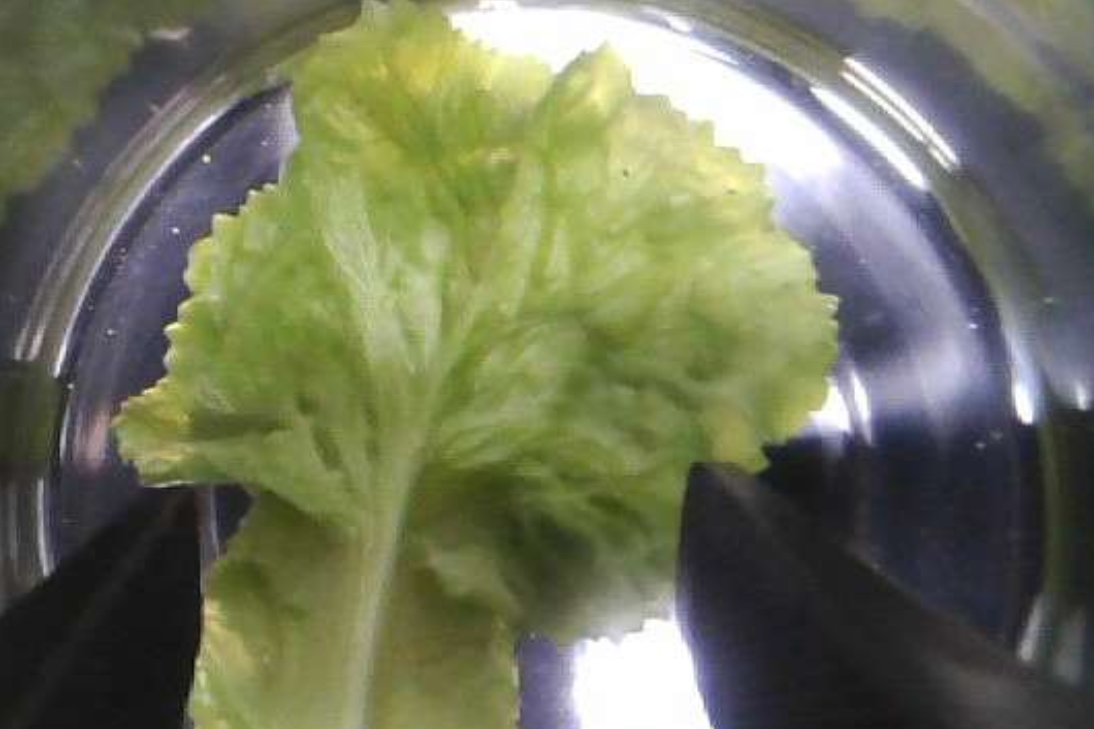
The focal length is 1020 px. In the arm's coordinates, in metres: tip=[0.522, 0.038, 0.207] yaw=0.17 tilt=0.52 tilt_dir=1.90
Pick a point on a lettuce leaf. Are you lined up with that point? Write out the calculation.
Lettuce leaf: pixel (479, 308)
Spot straight below the gripper: (441, 530)
Offset right in the picture ≈ 0.005 m
Offset up in the picture ≈ 0.029 m
Picture right, in the arm's axes = (cos(yaw), sin(yaw)) = (cos(0.17), sin(0.17)) = (0.986, 0.169)
Picture up, in the arm's axes = (-sin(yaw), cos(yaw)) = (-0.169, 0.986)
Move = offset right × picture right + offset up × picture up = 0.005 × (0.986, 0.169) + 0.029 × (-0.169, 0.986) = (0.000, 0.029) m
New position = tip + move = (0.522, 0.038) + (0.000, 0.029) = (0.522, 0.067) m
Length of the move = √(0.000² + 0.029²) = 0.029 m
Lined up (within 0.02 m)? 0.029 ≥ 0.02, so no
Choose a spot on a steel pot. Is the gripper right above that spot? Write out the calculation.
Steel pot: pixel (1037, 143)
Spot straight below the gripper: (441, 530)
Offset right in the picture ≈ 0.079 m
Offset up in the picture ≈ 0.051 m
Picture right, in the arm's axes = (cos(yaw), sin(yaw)) = (cos(0.17), sin(0.17)) = (0.986, 0.169)
Picture up, in the arm's axes = (-sin(yaw), cos(yaw)) = (-0.169, 0.986)
Move = offset right × picture right + offset up × picture up = 0.079 × (0.986, 0.169) + 0.051 × (-0.169, 0.986) = (0.069, 0.064) m
New position = tip + move = (0.522, 0.038) + (0.069, 0.064) = (0.591, 0.102) m
Length of the move = √(0.069² + 0.064²) = 0.094 m
Lined up (within 0.02 m)? 0.094 ≥ 0.02, so no
